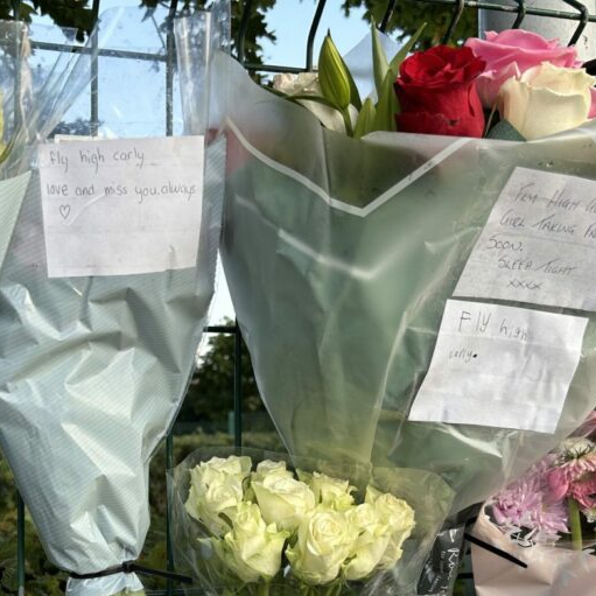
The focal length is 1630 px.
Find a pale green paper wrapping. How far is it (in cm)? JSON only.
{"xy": [93, 390], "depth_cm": 119.3}
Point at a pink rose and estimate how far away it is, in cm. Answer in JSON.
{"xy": [516, 58], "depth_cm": 119.9}
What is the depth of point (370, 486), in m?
1.203
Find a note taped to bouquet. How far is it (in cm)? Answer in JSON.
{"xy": [559, 240], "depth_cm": 121.1}
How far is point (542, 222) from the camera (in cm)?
120.2
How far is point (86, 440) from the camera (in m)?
1.189
